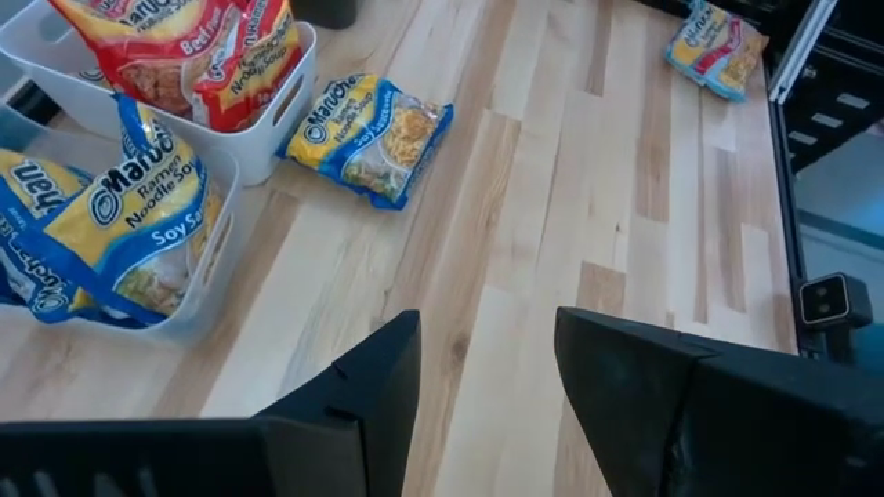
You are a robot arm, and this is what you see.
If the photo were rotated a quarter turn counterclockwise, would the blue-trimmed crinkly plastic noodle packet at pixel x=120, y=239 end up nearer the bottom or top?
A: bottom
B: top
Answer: A
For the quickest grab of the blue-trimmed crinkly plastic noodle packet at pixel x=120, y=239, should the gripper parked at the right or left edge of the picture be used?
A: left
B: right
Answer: A
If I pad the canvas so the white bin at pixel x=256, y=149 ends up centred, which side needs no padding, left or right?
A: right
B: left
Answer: A
